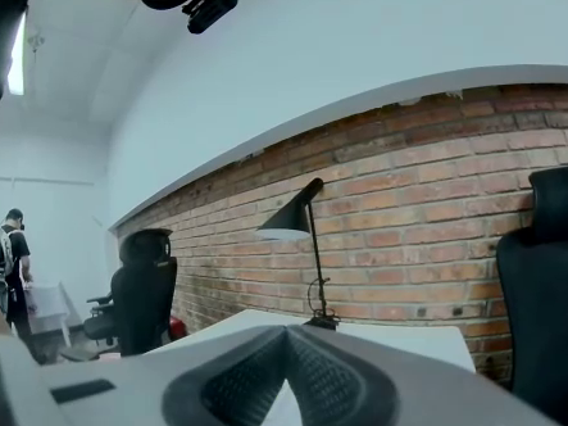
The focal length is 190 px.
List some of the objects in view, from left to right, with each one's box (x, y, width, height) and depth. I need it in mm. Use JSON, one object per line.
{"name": "black office chair", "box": [60, 228, 117, 134], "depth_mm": 661}
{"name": "red object", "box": [169, 316, 19, 25], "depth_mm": 1194}
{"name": "black desk lamp", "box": [256, 178, 82, 152], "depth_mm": 487}

